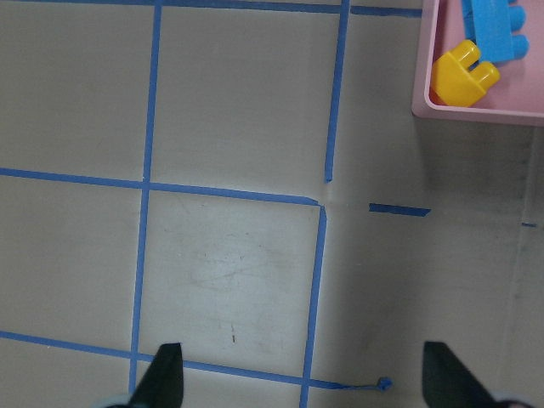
> From the camera's point of view, is the spot at (449, 104) or the spot at (39, 340) farther away?
The spot at (39, 340) is deeper.
> From the camera, how far is the spot at (217, 88)?
Around 51.0 centimetres.
> I need the actual distance from the spot at (39, 340) to the spot at (484, 245), not the on-screen one.
Roughly 62.0 centimetres in a straight line.
